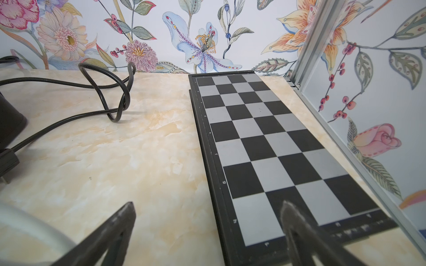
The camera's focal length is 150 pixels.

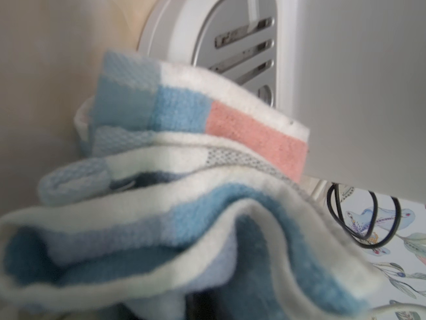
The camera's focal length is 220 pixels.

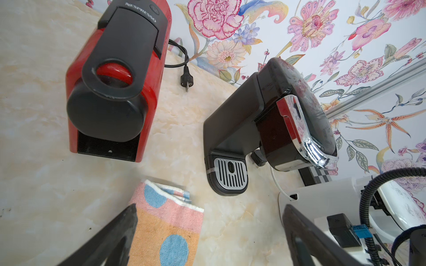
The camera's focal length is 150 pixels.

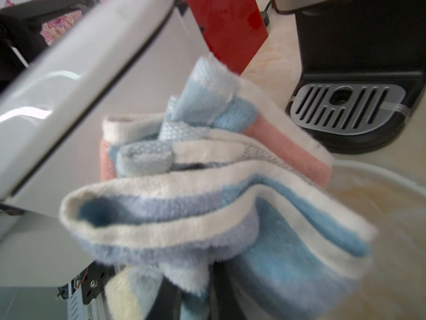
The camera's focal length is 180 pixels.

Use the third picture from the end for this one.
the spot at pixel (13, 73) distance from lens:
0.051 m.
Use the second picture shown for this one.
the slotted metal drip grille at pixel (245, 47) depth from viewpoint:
0.111 m.
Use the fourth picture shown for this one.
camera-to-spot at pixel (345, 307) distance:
0.169 m.
